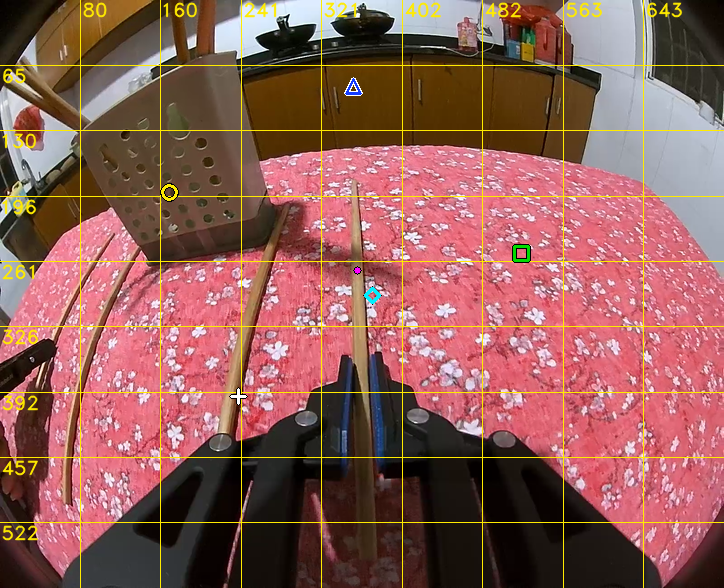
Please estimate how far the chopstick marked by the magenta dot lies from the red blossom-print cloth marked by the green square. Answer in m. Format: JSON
{"answer_m": 0.118}
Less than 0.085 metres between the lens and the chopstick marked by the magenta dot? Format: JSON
{"answer": false}
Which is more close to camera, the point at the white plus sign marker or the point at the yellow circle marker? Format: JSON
{"answer": "point at the white plus sign marker"}
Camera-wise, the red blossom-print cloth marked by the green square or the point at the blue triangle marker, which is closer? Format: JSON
{"answer": "red blossom-print cloth marked by the green square"}
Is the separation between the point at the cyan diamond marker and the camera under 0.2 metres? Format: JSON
{"answer": true}
